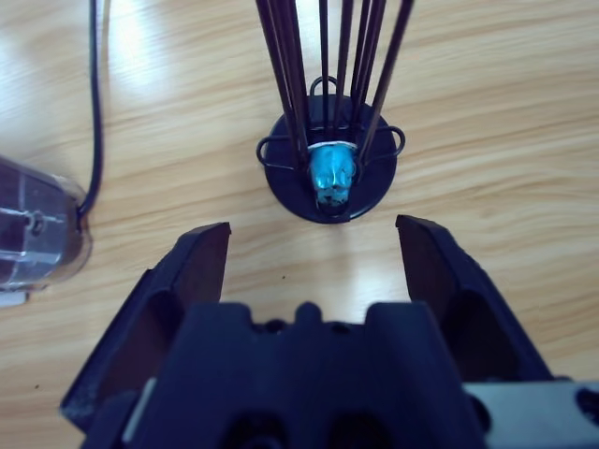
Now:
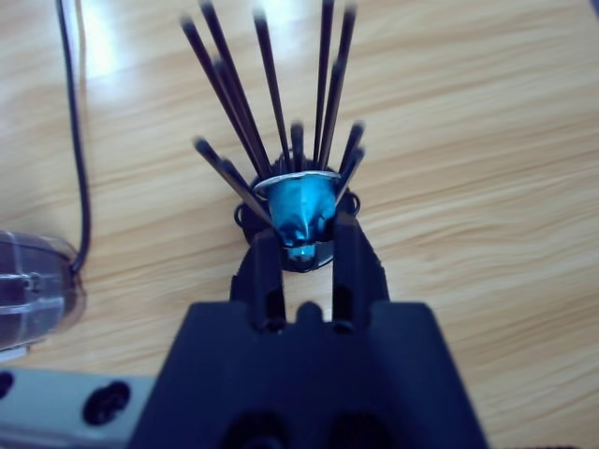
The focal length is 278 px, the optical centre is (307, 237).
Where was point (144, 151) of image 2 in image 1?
[163, 89]
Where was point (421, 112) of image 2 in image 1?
[476, 49]
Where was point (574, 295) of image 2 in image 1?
out of view
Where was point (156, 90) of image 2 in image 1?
[180, 26]
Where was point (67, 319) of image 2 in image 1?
[70, 266]
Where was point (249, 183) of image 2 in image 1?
[274, 123]
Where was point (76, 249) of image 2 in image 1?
[85, 190]
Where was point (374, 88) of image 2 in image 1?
[421, 22]
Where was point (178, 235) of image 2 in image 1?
[194, 179]
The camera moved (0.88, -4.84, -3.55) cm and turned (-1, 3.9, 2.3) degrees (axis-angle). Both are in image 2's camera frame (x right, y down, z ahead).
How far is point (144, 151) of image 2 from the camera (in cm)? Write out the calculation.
Same point in image 1: (163, 89)
Lens distortion: small
Without the rotation = (163, 89) rotated by (1, -3.9, -2.3) degrees = (130, 83)
Parallax in y = 83 - 151 = -68 px
Pixels from centre = 83 - 237 = -154 px
Depth = (focal length * move down - pixels from centre * move ahead) / parallax = (278 * (-4.84) - (-154) * (-3.55)) / (-68) = (-1345.52 - 546.7) / (-68) = -1892.22 / (-68) = 27.8 cm
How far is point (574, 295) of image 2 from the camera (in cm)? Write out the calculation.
Same point in image 1: out of view, so can't triangulate
Depth ~ 26.6 cm
